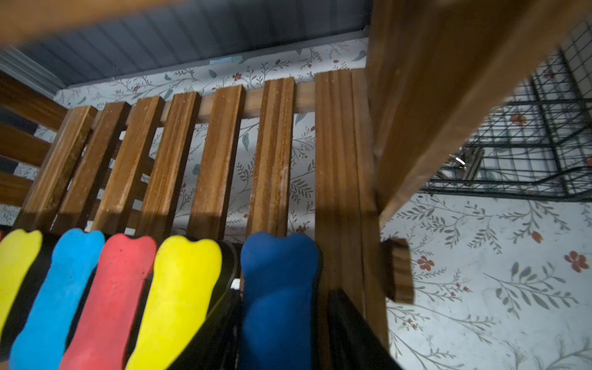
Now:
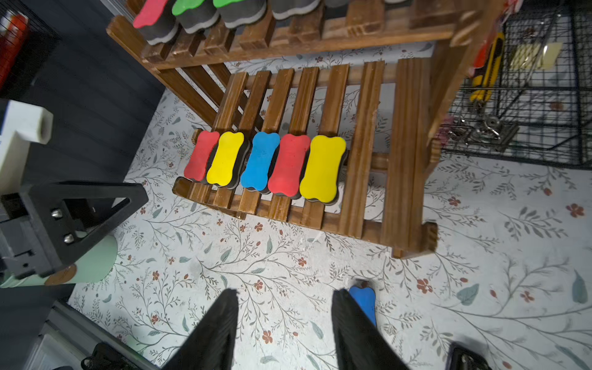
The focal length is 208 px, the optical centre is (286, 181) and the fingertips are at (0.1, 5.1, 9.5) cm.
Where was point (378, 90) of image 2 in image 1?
[288, 128]
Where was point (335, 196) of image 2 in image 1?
out of view
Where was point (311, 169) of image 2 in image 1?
[150, 327]
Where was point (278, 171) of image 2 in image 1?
[85, 333]
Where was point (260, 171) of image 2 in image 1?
[53, 333]
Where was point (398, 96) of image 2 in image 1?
[321, 138]
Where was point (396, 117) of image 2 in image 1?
[320, 178]
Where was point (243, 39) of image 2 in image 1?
out of view
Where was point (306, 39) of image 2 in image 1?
out of view
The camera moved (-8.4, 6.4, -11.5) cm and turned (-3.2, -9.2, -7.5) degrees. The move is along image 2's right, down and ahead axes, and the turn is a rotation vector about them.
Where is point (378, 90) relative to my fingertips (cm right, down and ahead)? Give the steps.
Same point in image 1: (288, 128)
Lens distortion: small
With the camera's turn undone = (288, 128) rotated by (3.2, 9.2, 7.5) degrees = (330, 117)
Shift in x = 330 - 378 = -48 px
Pixels from centre = 330 - 286 = 44 px
Depth = (focal length × move right - pixels from centre × move ahead) / shift = (208 × (-8.4) - 44 × (-11.5)) / (-48) = (-1747.2 - (-506)) / (-48) = -1241.2 / (-48) = 25.9 cm
Right of the camera ≈ 11.5 cm
Down from the camera ≈ -10.6 cm
From the fingertips = (right, down, depth) - fingertips = (11.5, -10.6, 25.9) - (0.1, 5.1, 9.5) = (11.4, -15.7, 16.4) cm
Between the fingers? no
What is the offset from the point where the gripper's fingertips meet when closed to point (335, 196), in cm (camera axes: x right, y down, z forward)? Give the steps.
Same point in image 1: out of view, so can't triangulate
Estimated depth ≈ 21.5 cm
Right of the camera = (x - centre x) × depth / focal length = (335 - 286) × 21.5 / 208 = 5.1 cm
Down from the camera = (y - centre y) × depth / focal length = (196 - 181) × 21.5 / 208 = 1.6 cm
From the fingertips = (right, down, depth) - fingertips = (5.1, 1.6, 21.5) - (0.1, 5.1, 9.5) = (5.0, -3.5, 12.0) cm
Between the fingers? no
